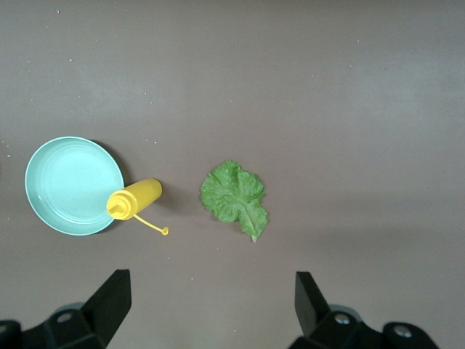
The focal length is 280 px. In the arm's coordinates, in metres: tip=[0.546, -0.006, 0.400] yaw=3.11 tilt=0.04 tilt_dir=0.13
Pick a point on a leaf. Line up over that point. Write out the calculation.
Leaf: pixel (231, 192)
Spot straight below the gripper: (234, 181)
Offset right in the picture ≈ -0.007 m
Offset up in the picture ≈ -0.020 m
Picture right, in the arm's axes = (cos(yaw), sin(yaw)) = (cos(3.11), sin(3.11)) = (-1.000, 0.032)
Picture up, in the arm's axes = (-sin(yaw), cos(yaw)) = (-0.032, -1.000)
Move = offset right × picture right + offset up × picture up = -0.007 × (-1.000, 0.032) + (-0.020) × (-0.032, -1.000) = (0.008, 0.020) m
New position = tip + move = (0.546, -0.006) + (0.008, 0.020) = (0.554, 0.014) m
Length of the move = √(0.008² + 0.020²) = 0.022 m
Lined up before moving (within 0.02 m)? 0.022 ≥ 0.02, so no
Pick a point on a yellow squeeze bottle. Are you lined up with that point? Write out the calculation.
Yellow squeeze bottle: pixel (129, 200)
Spot straight below the gripper: (234, 181)
Offset right in the picture ≈ -0.153 m
Offset up in the picture ≈ -0.007 m
Picture right, in the arm's axes = (cos(yaw), sin(yaw)) = (cos(3.11), sin(3.11)) = (-1.000, 0.032)
Picture up, in the arm's axes = (-sin(yaw), cos(yaw)) = (-0.032, -1.000)
Move = offset right × picture right + offset up × picture up = -0.153 × (-1.000, 0.032) + (-0.007) × (-0.032, -1.000) = (0.153, 0.002) m
New position = tip + move = (0.546, -0.006) + (0.153, 0.002) = (0.699, -0.004) m
Length of the move = √(0.153² + 0.002²) = 0.153 m
Lined up (within 0.02 m)? 0.153 ≥ 0.02, so no
